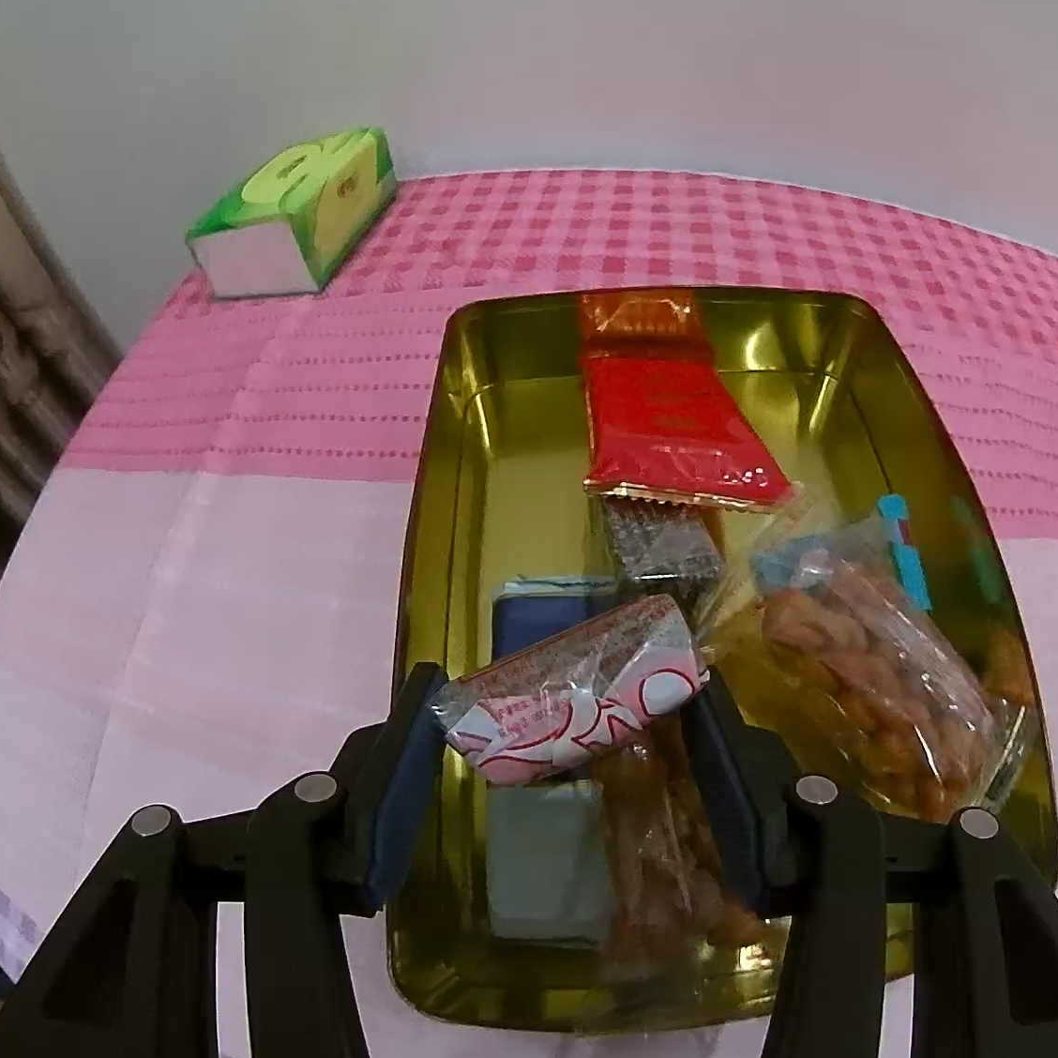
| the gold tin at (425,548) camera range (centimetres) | 16.0 |
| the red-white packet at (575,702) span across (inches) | 0.9 |
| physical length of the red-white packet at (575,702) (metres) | 0.047 |
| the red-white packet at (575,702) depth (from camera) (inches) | 3.8 |
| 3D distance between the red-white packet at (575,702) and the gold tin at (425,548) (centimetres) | 7.8 |
